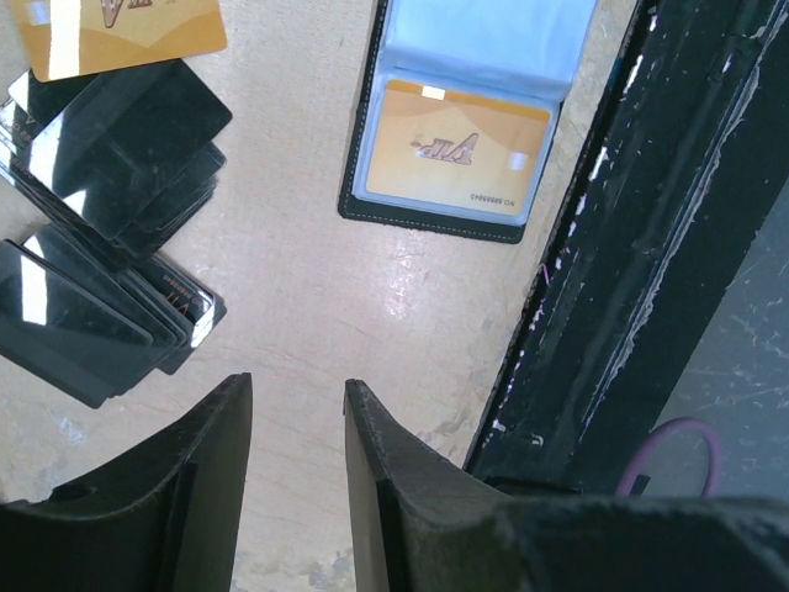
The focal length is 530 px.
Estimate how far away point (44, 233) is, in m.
0.252
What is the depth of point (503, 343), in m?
0.322
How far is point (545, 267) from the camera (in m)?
0.304
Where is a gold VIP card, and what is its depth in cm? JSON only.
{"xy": [86, 36], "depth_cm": 22.9}
